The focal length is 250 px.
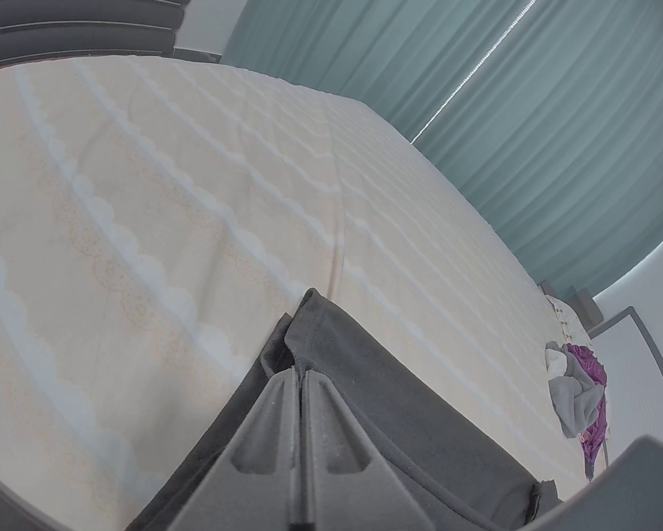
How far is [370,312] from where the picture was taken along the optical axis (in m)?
0.230

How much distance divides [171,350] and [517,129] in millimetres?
1745

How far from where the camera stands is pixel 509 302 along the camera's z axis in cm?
56.5

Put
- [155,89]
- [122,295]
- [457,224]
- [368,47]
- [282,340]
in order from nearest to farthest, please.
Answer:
[122,295]
[282,340]
[155,89]
[457,224]
[368,47]

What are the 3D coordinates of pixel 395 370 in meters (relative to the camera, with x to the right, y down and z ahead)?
(0.053, 0.085, 0.194)

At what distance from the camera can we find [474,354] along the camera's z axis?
12.18 inches

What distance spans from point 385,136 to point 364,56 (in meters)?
0.945

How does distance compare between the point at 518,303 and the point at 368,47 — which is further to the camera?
the point at 368,47

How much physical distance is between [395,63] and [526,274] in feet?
4.468

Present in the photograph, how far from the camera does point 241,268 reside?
6.73 inches

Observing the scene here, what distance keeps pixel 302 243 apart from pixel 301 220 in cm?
3.0

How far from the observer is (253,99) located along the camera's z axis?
363 mm

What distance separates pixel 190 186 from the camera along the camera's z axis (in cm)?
18.2

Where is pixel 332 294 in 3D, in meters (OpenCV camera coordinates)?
(0.001, 0.025, 0.213)

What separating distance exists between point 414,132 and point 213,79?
136.3 centimetres

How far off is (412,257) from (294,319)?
0.232 m

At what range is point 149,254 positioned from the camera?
131 millimetres

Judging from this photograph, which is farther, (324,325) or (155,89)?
(155,89)

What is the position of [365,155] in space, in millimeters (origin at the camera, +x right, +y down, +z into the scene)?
(76, -231, 501)

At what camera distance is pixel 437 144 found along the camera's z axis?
1365 millimetres

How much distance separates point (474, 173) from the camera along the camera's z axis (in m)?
1.365

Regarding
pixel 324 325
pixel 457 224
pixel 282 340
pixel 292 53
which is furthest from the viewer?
pixel 292 53

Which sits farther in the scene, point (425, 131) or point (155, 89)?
point (425, 131)
